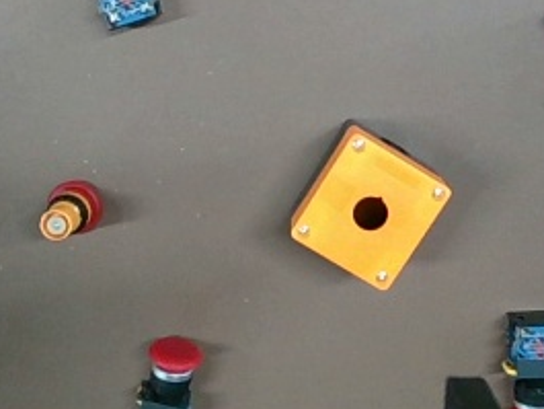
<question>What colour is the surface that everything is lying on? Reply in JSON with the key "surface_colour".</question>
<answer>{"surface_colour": "grey"}</answer>
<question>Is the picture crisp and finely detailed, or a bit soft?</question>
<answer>The picture is a bit soft, with fine details slightly blurred.</answer>
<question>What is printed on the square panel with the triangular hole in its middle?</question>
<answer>The hole in the middle of the panel is round, not triangular, and no printing can be seen on the panel.</answer>
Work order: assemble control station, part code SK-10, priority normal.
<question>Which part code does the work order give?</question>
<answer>The work order gives the part code SK-10.</answer>
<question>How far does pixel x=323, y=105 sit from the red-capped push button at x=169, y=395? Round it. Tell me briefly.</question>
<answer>Just about 23 centimeters.</answer>
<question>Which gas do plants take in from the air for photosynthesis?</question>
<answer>Carbon dioxide</answer>
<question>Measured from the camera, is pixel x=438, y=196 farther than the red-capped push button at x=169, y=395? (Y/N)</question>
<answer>N</answer>
